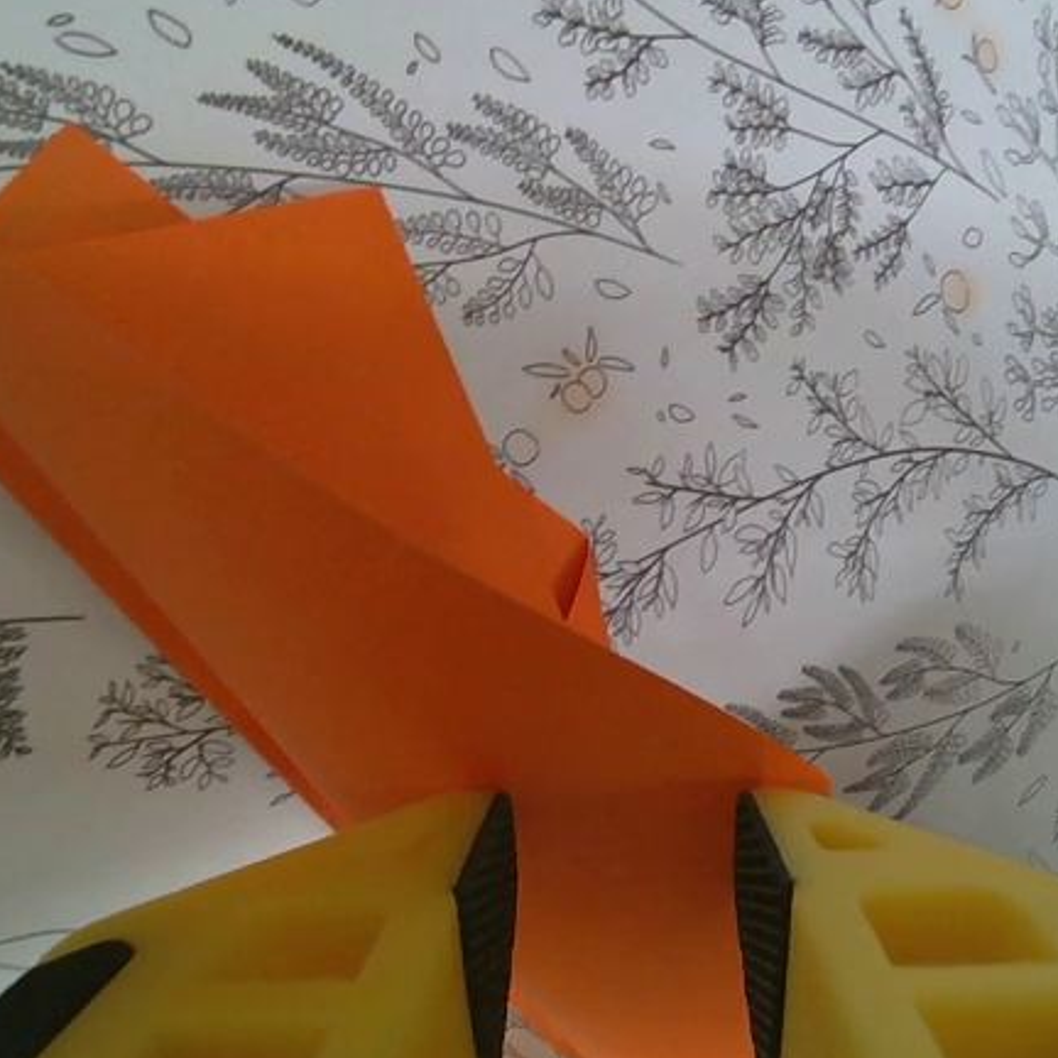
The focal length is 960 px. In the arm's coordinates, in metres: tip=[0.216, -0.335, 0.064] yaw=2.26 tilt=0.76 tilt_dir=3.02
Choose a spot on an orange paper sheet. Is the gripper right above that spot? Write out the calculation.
Orange paper sheet: at (292, 566)
Spot straight below the gripper: (613, 824)
Error right in the image: about -0.028 m
Error up in the image: about 0.026 m
Image right, in the arm's axes = (cos(yaw), sin(yaw)) = (cos(2.26), sin(2.26)) = (-0.636, 0.772)
Image up, in the arm's axes = (-sin(yaw), cos(yaw)) = (-0.772, -0.636)
Move = error right * image right + error up * image up = -0.028 * (-0.636, 0.772) + 0.026 * (-0.772, -0.636) = (-0.002, -0.038) m
Goal = tip + move = (0.216, -0.335) + (-0.002, -0.038) = (0.214, -0.373) m
Length of the move = sqrt((-0.002)^2 + (-0.038)^2) = 0.038 m
Lined up (within 0.02 m)? 0.038 >= 0.02, so no
